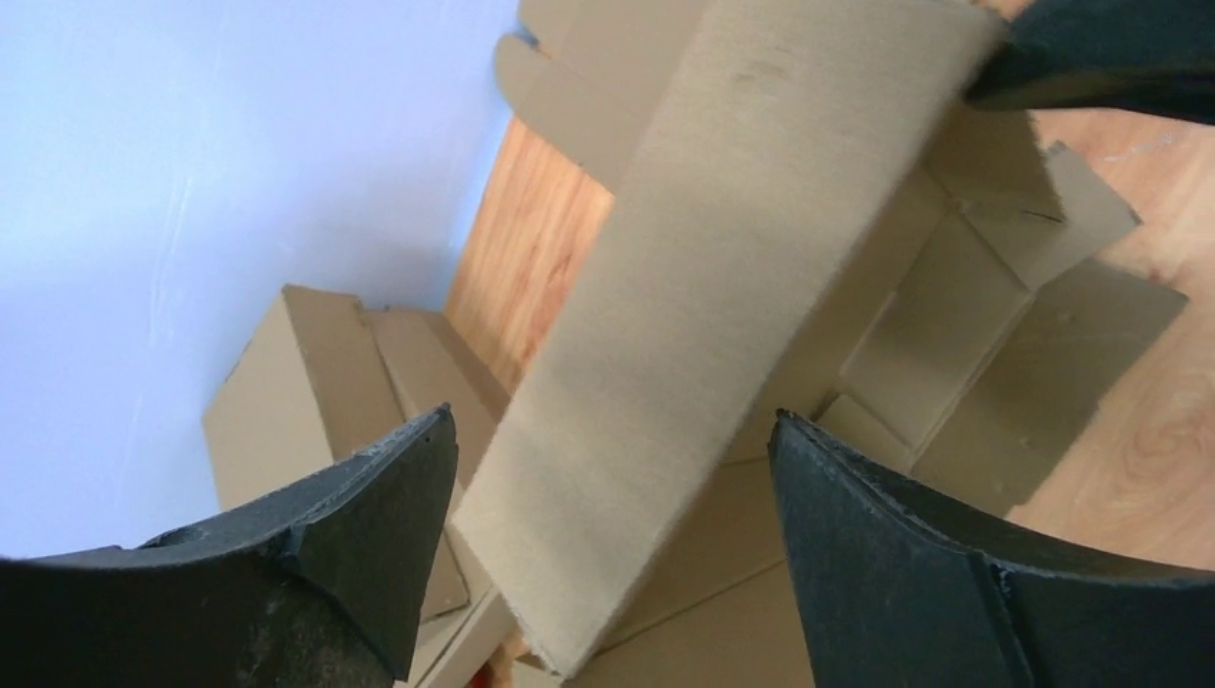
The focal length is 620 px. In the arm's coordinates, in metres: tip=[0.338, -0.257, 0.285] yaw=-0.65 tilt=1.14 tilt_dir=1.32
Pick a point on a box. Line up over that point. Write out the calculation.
Box: pixel (841, 271)
Where the gripper would land: (634, 422)
Offset right in the image ≈ 0.052 m
Offset up in the image ≈ 0.032 m
Image right, in the arm's axes = (cos(yaw), sin(yaw)) = (cos(-0.65), sin(-0.65)) = (0.796, -0.605)
Image up, in the arm's axes = (-sin(yaw), cos(yaw)) = (0.605, 0.796)
Move = offset right × image right + offset up × image up = 0.052 × (0.796, -0.605) + 0.032 × (0.605, 0.796) = (0.061, -0.006) m
Target = tip + move = (0.338, -0.257) + (0.061, -0.006) = (0.399, -0.263) m
Distance to move = √(0.061² + (-0.006)²) = 0.061 m
Lined up to begin with (within 0.02 m)? 0.061 ≥ 0.02, so no
